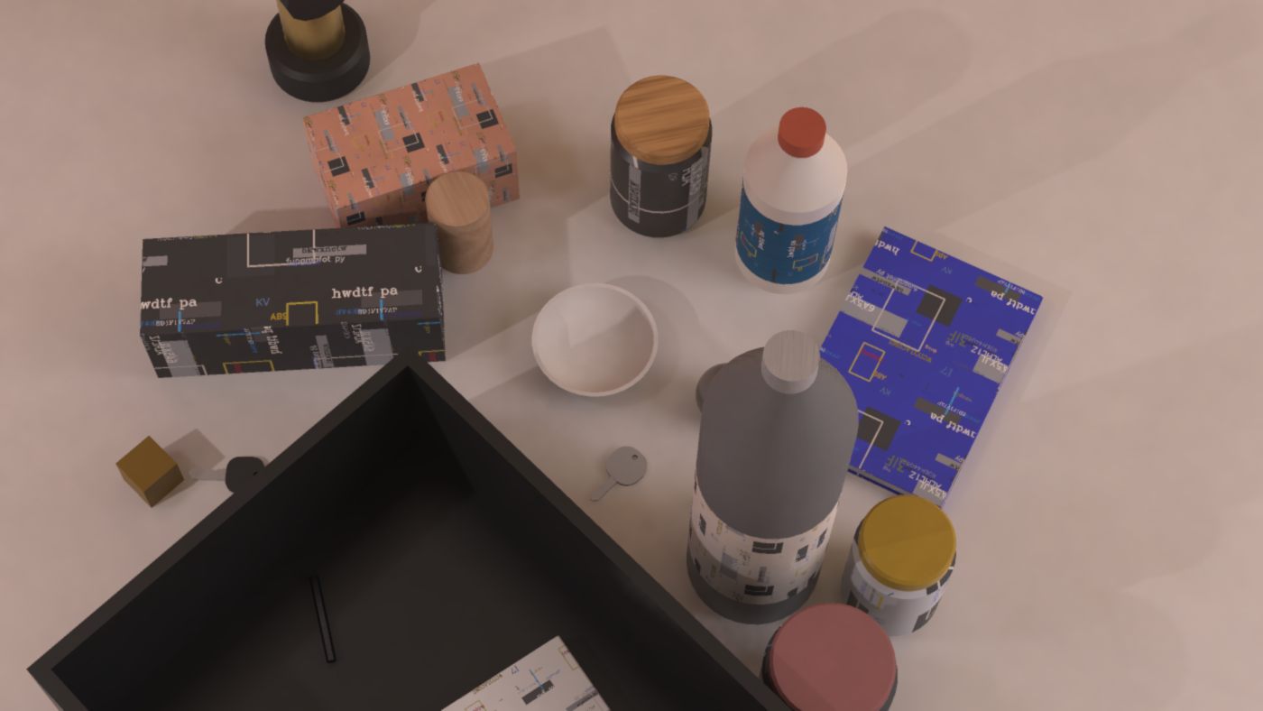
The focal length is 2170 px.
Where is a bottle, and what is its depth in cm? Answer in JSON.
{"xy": [790, 204], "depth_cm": 140.2}
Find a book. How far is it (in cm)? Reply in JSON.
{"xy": [924, 361], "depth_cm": 147.4}
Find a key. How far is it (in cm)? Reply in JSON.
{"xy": [232, 472], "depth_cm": 144.2}
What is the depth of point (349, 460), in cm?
138.4
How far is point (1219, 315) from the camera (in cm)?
150.7
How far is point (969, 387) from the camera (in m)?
1.466
